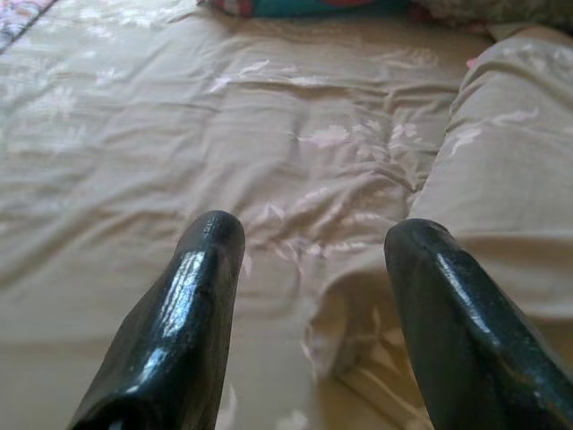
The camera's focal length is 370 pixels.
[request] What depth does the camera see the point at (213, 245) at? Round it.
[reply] Approximately 8 cm
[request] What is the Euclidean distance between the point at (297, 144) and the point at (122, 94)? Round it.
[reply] Approximately 30 cm
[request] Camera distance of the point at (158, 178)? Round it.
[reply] Approximately 46 cm
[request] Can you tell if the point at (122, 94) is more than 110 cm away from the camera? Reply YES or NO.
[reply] NO
